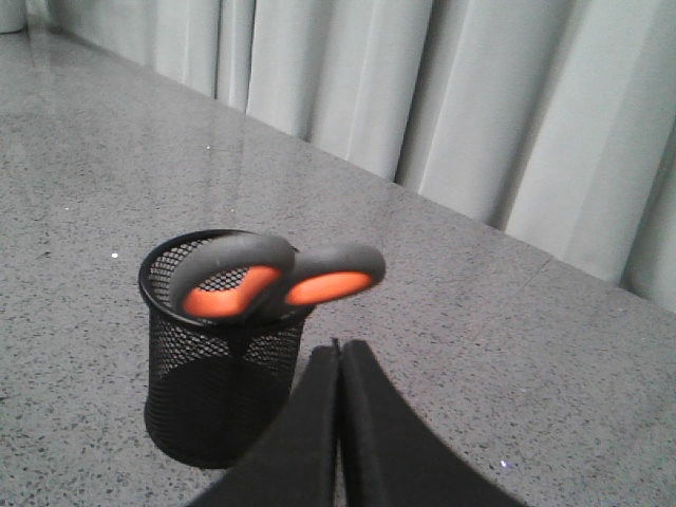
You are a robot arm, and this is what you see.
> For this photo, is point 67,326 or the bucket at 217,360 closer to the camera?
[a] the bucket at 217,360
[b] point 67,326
[a] the bucket at 217,360
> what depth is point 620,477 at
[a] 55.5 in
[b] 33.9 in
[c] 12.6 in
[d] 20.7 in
[c] 12.6 in
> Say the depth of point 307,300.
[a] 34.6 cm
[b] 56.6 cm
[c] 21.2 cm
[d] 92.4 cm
[c] 21.2 cm
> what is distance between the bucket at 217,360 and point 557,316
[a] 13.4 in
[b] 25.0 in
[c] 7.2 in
[a] 13.4 in
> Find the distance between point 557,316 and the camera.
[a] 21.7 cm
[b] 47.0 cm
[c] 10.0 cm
[b] 47.0 cm
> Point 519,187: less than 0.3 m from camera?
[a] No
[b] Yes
[a] No
